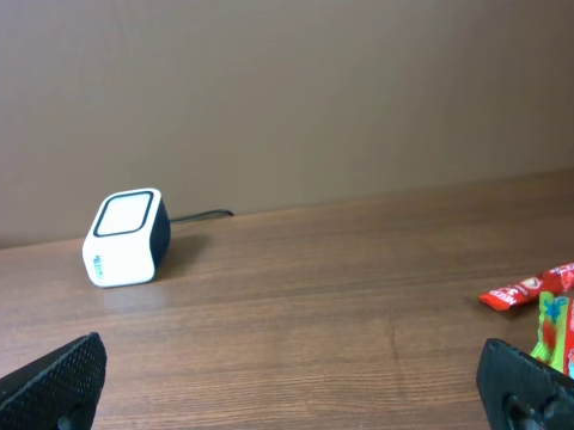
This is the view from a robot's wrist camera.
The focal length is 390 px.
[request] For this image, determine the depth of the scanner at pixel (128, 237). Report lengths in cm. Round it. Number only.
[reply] 48
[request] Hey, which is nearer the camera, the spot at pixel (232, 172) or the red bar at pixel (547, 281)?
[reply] red bar at pixel (547, 281)
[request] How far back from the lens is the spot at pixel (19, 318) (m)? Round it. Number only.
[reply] 0.47
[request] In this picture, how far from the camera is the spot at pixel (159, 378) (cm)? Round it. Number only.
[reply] 35
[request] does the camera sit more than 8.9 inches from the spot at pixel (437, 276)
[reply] yes
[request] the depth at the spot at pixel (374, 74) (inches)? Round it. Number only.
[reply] 21
